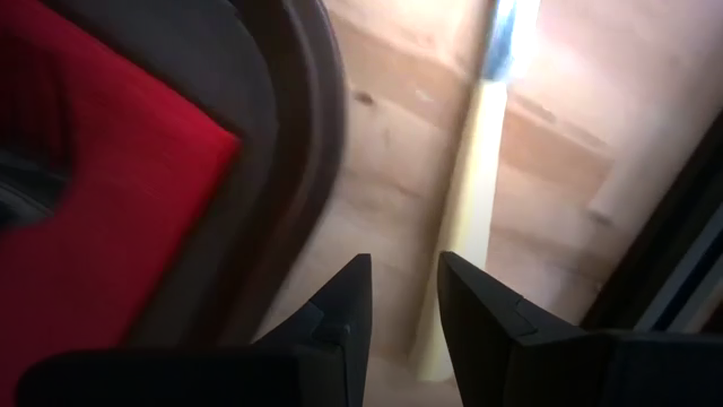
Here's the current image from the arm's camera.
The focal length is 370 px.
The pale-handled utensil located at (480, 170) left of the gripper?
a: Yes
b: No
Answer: b
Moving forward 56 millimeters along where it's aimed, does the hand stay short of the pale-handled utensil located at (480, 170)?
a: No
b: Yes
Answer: a
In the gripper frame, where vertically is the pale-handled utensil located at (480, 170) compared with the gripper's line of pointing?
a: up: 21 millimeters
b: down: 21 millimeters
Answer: a
